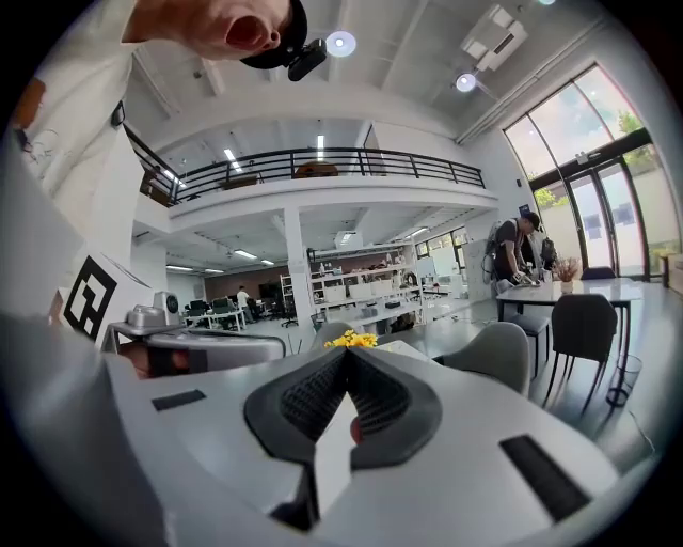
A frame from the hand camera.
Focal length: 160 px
Of the surface at <306, 278> and the surface at <457, 141>, the camera is closer to the surface at <306, 278>.
The straight-line distance between the railed gallery at pixel <321, 167> and the surface at <322, 227> is 1.65 metres.
The camera depth at the surface at <461, 267> is 5.36 metres.
As the crow flies, the surface at <336, 300> to the surface at <223, 311> is 4.88 metres.
